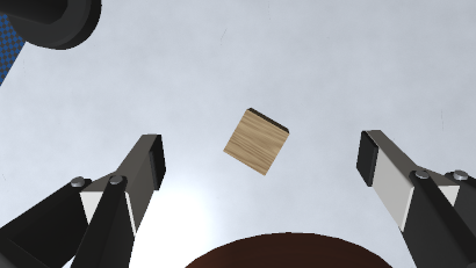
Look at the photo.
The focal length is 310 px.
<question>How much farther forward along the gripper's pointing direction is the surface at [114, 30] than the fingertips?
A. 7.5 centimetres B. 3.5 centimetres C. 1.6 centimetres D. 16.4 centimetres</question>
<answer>D</answer>
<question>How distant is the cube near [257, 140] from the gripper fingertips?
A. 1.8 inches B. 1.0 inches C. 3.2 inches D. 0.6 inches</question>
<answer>C</answer>
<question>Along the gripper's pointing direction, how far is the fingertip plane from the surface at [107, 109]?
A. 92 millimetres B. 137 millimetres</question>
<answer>B</answer>
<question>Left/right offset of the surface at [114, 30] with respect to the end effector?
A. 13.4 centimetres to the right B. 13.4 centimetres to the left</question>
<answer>B</answer>
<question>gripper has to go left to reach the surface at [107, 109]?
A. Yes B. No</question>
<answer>A</answer>
